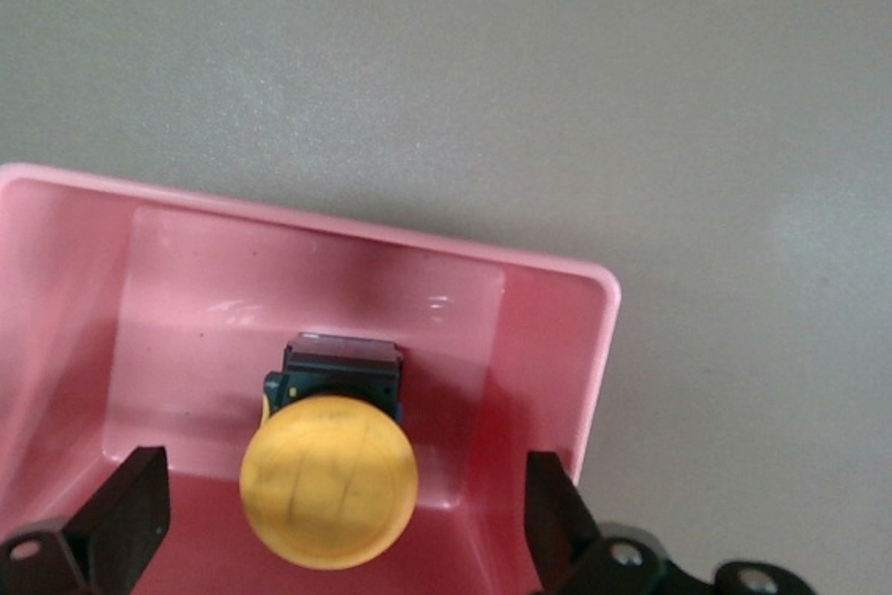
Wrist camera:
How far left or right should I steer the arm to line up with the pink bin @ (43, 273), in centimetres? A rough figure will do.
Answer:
That's 8 centimetres to the left.
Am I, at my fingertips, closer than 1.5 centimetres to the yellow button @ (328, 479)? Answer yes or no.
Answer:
no
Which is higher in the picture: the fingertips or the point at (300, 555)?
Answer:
In the picture, the fingertips appear higher than the point at (300, 555).
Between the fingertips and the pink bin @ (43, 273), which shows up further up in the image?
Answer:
The pink bin @ (43, 273) is further up in the image.
